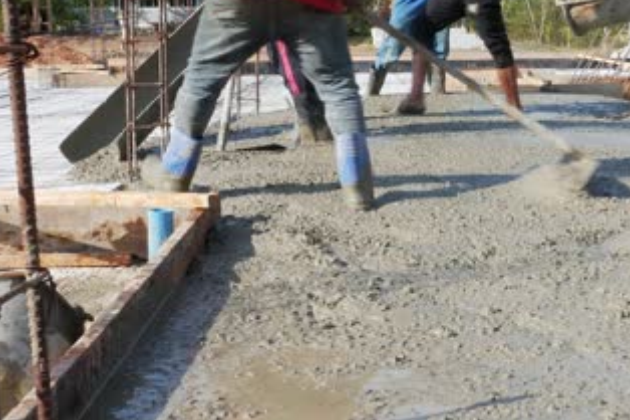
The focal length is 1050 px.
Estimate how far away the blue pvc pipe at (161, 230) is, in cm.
382.8
